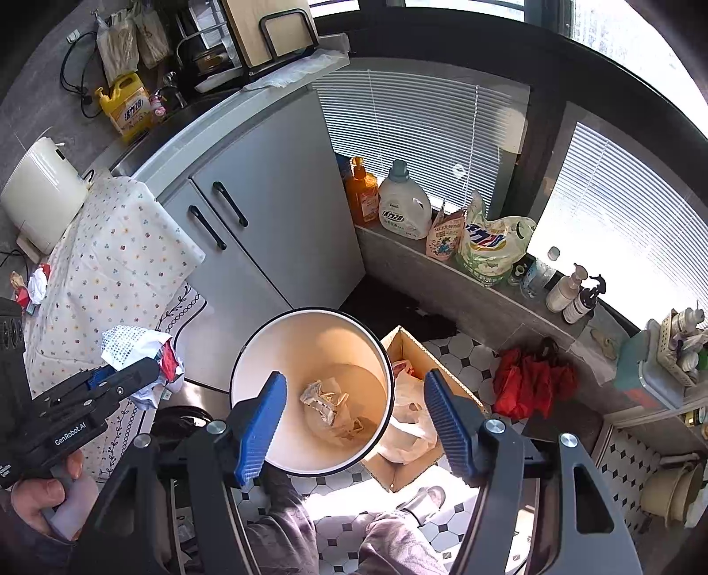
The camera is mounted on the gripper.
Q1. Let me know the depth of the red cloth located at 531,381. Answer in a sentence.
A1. The range from the camera to the red cloth located at 531,381 is 28.5 inches.

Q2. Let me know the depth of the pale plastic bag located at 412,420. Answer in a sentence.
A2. The range from the camera to the pale plastic bag located at 412,420 is 26.1 inches.

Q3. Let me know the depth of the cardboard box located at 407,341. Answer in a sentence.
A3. The range from the camera to the cardboard box located at 407,341 is 25.1 inches.

